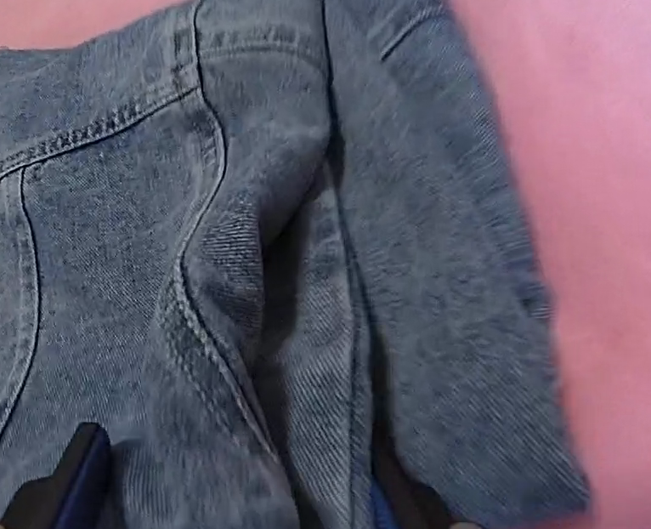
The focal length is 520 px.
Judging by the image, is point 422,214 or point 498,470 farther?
point 422,214

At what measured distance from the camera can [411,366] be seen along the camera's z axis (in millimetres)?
119

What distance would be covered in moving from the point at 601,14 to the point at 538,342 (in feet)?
0.386

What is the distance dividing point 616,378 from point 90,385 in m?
0.153

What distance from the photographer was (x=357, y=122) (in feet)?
0.511

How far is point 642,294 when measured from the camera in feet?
0.379

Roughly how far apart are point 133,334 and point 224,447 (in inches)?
2.60

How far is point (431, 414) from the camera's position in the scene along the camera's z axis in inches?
4.41

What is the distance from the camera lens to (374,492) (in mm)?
99

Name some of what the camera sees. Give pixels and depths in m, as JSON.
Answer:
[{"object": "jeans", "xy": [138, 241], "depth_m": 0.169}]

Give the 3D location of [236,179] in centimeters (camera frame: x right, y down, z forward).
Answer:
(-2.3, -2.3, 13.7)

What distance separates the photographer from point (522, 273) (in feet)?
0.410

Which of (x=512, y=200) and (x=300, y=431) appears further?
(x=512, y=200)

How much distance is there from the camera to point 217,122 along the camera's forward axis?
174mm

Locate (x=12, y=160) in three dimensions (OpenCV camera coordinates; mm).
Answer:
(-137, -49, 197)

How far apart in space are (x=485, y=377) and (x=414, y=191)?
0.173 ft

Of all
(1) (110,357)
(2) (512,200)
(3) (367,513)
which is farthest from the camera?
(1) (110,357)

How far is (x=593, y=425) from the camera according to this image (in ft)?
0.362
